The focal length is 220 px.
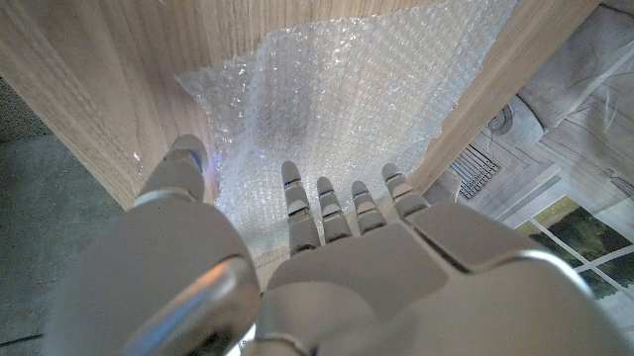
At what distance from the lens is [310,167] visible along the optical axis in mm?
314

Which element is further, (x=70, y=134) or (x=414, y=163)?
(x=414, y=163)

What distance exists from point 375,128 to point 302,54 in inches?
6.62

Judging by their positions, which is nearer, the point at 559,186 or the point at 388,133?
the point at 388,133

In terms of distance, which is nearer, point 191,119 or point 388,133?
point 191,119

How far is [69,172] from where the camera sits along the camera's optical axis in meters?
0.77

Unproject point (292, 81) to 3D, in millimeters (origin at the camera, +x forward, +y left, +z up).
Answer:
(199, 18, 85)

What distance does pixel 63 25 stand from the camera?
0.11 meters

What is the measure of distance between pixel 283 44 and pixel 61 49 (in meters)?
0.13

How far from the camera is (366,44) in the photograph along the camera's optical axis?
209 mm

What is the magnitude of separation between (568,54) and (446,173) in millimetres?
352

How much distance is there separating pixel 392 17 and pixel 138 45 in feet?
0.66

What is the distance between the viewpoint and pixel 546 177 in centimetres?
50.0

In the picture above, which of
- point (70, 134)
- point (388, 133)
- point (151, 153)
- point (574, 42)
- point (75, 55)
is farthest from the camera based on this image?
point (574, 42)

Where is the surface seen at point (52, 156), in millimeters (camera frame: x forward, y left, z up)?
(785, 926, 88)

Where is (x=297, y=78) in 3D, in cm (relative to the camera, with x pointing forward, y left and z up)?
(19.9, 1.3, 8.7)

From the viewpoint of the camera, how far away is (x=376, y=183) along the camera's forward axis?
0.48 metres

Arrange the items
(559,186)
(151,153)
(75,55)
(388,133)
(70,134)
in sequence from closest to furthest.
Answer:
1. (75,55)
2. (70,134)
3. (151,153)
4. (388,133)
5. (559,186)

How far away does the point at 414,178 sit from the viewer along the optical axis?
0.59 m

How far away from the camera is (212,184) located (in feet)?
0.81

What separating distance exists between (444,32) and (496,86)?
0.27 m

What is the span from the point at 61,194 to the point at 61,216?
0.08m

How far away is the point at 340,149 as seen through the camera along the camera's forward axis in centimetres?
31.8
